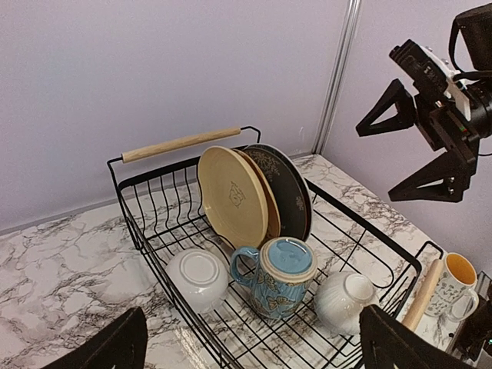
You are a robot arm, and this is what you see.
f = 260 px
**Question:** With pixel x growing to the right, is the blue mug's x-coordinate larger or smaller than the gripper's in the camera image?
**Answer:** Larger.

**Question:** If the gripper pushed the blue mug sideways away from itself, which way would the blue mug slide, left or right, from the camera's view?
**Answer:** Right.

